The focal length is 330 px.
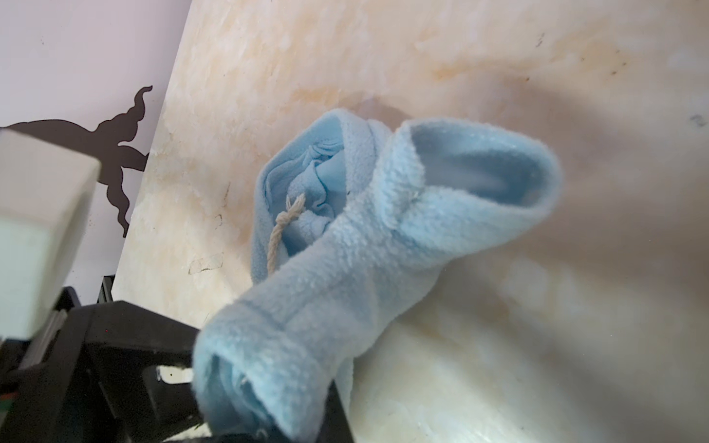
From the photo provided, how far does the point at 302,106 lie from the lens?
226 millimetres

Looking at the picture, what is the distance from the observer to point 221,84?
32.3cm

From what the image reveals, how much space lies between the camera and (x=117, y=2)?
0.428 metres

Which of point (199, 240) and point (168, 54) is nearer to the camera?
point (199, 240)

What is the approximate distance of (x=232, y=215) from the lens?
0.270 m

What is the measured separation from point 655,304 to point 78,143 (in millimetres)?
639

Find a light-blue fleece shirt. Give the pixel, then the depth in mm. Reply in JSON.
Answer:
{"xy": [360, 242], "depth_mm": 100}

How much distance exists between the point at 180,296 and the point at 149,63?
1.285 feet

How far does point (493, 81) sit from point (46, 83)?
58.3 cm

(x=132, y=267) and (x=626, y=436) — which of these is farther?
(x=132, y=267)

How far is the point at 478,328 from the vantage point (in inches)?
5.35

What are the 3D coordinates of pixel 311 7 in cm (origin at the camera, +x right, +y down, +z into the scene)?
(-3.3, -15.2, 23.5)

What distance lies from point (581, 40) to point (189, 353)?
0.178 m

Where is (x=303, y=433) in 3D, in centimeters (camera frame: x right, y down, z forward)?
(-1.1, 4.1, 7.0)

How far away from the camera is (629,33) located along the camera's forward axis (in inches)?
4.60

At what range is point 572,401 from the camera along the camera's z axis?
11.7 cm

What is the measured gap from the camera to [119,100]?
47.2cm

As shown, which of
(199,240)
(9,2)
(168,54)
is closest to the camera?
(199,240)
